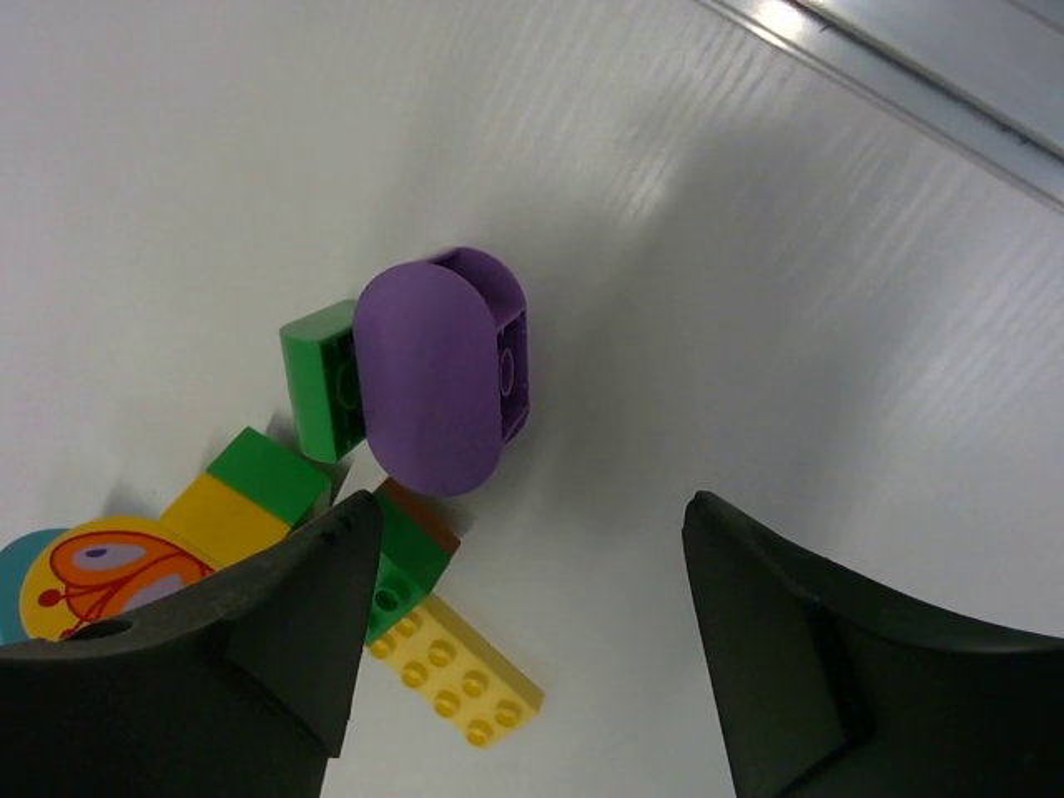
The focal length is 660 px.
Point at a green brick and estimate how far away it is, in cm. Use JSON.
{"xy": [320, 386], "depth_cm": 15.8}
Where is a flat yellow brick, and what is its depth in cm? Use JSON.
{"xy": [458, 665], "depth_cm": 22.3}
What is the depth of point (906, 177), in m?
0.153
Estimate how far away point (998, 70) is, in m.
0.147
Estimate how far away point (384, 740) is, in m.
0.259
